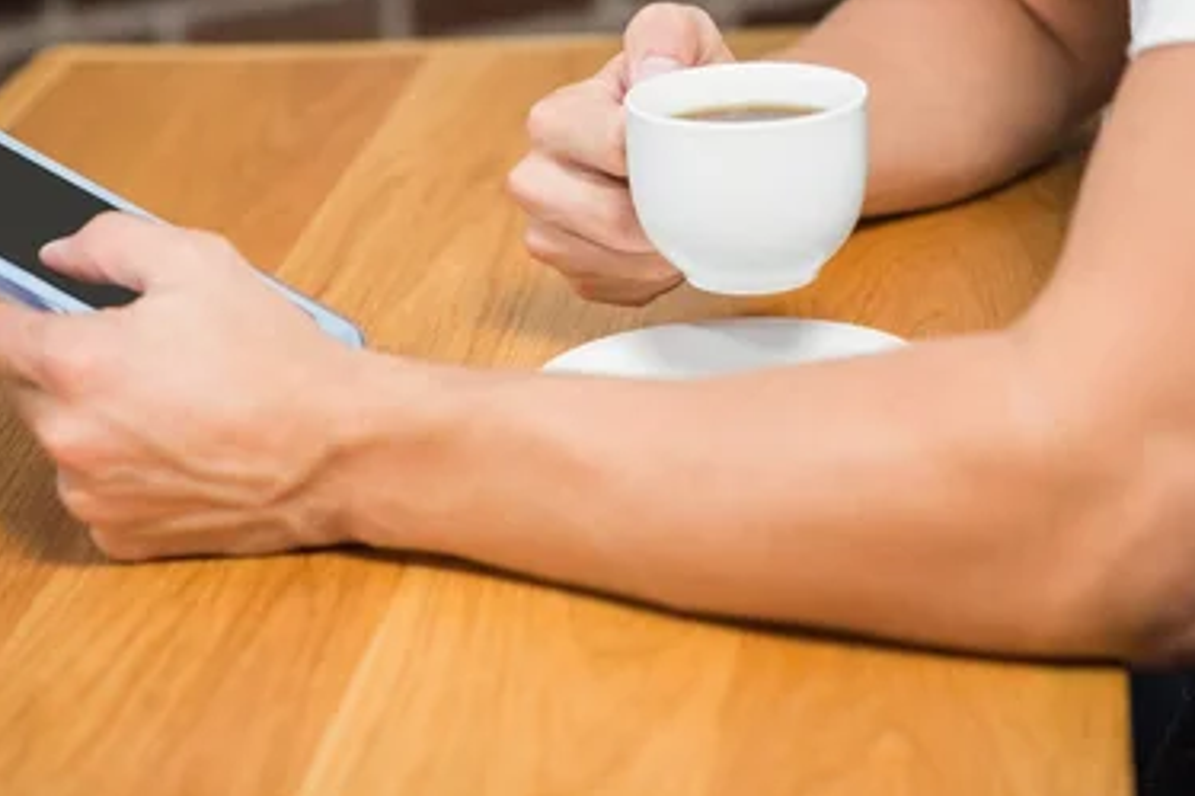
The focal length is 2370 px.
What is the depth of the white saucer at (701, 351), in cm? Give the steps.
Endpoints: (543, 369), (903, 340)
Real size ≈ 13.3 cm
Size in the image = √((903 - 543)² + (369 - 340)²) = 361 px
Distance = focal length · real size / size in the image = 2370 · 13.3 / 361 = 87.3 cm
